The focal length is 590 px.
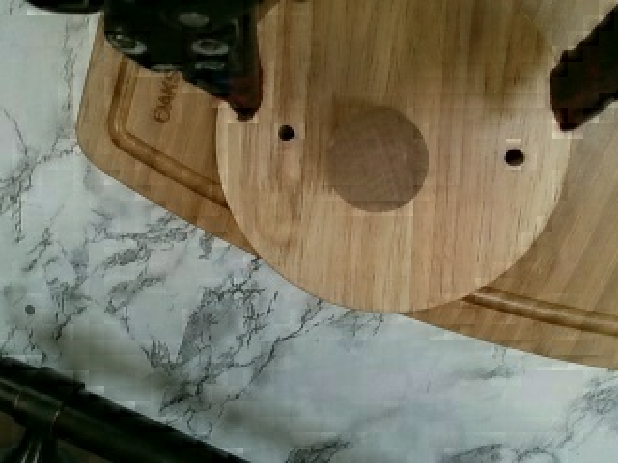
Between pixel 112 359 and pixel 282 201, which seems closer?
pixel 282 201

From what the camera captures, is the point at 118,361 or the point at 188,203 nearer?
the point at 188,203

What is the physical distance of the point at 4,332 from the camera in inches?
13.46

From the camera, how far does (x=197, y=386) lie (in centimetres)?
33.1

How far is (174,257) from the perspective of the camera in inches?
12.31

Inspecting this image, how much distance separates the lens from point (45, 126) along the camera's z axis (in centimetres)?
30.6

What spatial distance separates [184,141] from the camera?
27.9cm

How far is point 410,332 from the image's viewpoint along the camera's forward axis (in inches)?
12.00

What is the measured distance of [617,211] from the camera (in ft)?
0.853

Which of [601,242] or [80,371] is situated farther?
[80,371]

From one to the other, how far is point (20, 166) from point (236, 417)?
18.0 cm

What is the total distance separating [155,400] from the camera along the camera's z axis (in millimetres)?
337

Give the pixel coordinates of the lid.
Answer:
[394,193]

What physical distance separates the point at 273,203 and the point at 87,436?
0.123 metres

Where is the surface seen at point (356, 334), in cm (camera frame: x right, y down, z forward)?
(2.4, 5.3, 31.0)

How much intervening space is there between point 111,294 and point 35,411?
8.9cm

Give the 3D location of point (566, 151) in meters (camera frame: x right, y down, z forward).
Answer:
(0.095, -0.030, 0.224)

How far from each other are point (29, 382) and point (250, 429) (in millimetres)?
128
